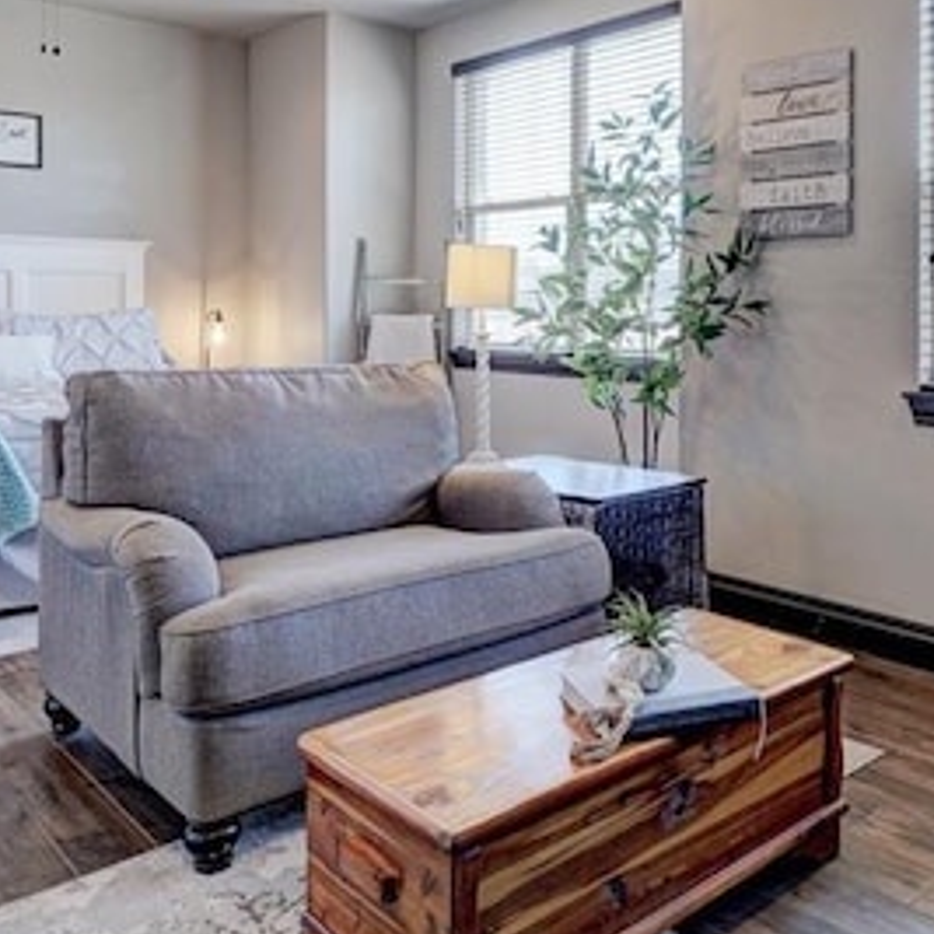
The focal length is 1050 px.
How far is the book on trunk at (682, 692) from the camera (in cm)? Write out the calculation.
Edge pixels: (559, 685), (757, 697)
True size ≈ 33.5 cm
Size in the image = √((757 − 559)² + (697 − 685)²) = 198 px
Distance from the camera = focal length × true size / size in the image = 1050 × 33.5 / 198 = 177.7 cm
